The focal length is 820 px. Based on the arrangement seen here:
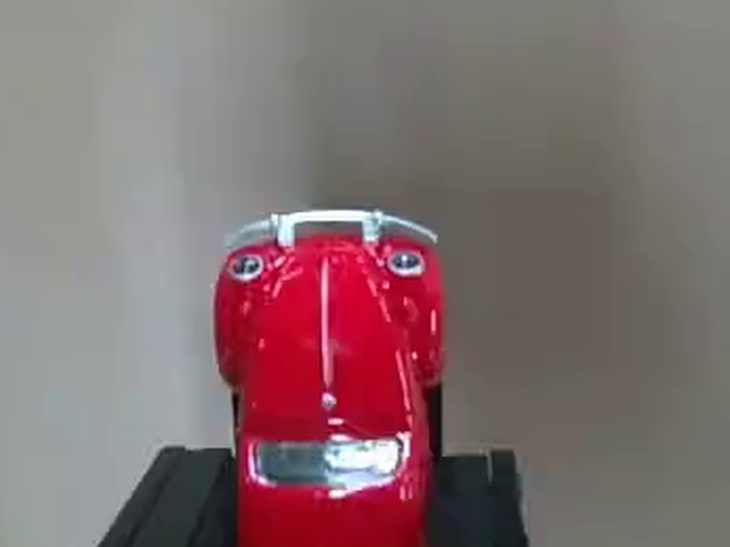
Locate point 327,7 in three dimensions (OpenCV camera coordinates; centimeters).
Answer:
(-1.3, -9.3, 28.0)

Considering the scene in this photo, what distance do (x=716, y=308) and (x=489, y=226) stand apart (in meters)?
0.09

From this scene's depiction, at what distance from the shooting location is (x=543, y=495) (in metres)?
0.29

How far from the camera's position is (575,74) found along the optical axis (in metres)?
0.28

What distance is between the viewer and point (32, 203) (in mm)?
283

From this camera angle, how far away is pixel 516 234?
287 mm

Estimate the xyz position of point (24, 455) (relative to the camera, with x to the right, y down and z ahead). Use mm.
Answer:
(-119, 63, 290)

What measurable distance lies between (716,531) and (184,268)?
0.21 metres

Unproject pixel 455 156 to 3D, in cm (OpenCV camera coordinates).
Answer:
(3.2, -4.1, 28.5)

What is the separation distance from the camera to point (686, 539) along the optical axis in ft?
0.98

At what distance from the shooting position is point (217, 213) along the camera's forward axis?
285 millimetres

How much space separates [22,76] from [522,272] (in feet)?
0.61

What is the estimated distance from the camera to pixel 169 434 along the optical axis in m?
0.29

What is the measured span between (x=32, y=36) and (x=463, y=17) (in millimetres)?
150

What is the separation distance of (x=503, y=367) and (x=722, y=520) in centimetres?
10.0

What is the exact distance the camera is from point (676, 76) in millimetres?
286

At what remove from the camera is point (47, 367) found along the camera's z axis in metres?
0.29
